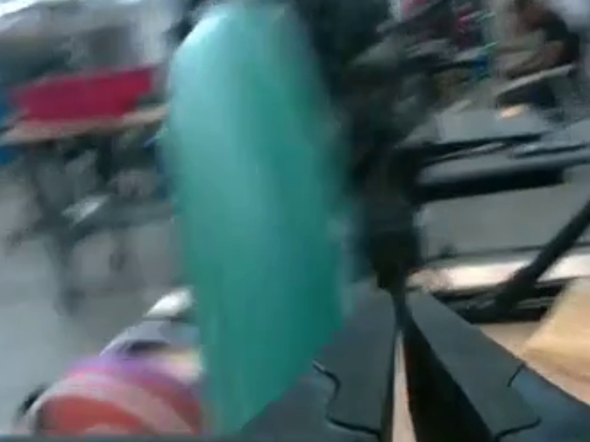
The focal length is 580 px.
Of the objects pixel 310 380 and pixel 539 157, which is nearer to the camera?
pixel 310 380

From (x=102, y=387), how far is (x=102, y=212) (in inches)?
142.72

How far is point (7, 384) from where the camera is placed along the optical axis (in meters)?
2.639

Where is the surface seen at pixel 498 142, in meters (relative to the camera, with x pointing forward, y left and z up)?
(1.238, -0.452, 0.173)

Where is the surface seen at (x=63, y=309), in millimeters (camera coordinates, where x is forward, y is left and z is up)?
(3293, 1267, -489)

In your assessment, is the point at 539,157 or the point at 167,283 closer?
the point at 539,157

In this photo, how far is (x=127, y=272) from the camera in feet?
12.063

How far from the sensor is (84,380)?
41.3 centimetres

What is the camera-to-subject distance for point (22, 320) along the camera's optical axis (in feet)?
10.706

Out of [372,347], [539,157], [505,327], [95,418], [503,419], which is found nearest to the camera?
[503,419]

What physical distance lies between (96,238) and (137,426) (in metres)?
4.103

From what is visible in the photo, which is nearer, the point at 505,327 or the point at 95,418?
the point at 95,418

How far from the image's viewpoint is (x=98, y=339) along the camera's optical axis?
288.8 cm

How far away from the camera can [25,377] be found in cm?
265.9

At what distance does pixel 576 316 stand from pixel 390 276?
0.739 ft

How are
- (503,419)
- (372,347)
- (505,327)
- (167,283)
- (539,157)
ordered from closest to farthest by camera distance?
1. (503,419)
2. (372,347)
3. (505,327)
4. (539,157)
5. (167,283)

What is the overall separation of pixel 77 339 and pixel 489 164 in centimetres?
239.7

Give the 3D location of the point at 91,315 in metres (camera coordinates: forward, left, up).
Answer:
(3.173, 1.073, -0.501)

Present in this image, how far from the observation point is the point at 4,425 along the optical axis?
2.345 metres

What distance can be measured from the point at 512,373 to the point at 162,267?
12.011 ft

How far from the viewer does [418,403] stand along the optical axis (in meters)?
0.086

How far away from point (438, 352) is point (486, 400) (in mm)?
14

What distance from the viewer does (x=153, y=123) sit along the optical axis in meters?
3.039
